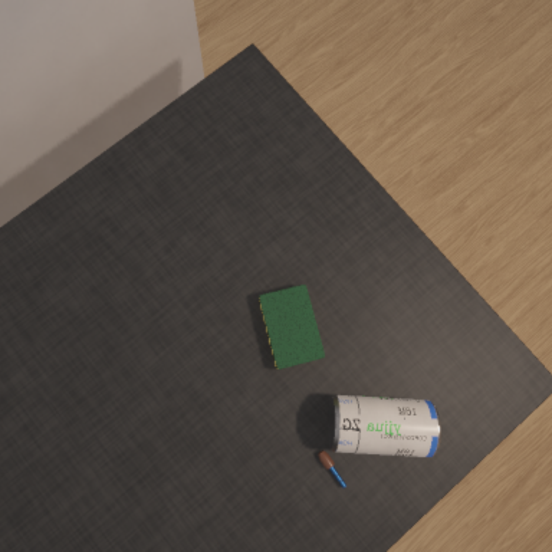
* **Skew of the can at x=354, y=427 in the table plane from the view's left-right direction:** 3 degrees
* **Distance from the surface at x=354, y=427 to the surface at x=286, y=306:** 16.5 cm
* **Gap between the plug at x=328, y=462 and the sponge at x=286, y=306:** 10.9 cm
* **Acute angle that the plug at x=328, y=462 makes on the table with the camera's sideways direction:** 54 degrees
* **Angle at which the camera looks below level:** 79 degrees
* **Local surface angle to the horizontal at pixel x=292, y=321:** 0 degrees
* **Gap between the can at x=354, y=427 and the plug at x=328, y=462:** 1.4 cm
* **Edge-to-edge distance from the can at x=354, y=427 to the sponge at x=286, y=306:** 4.6 cm
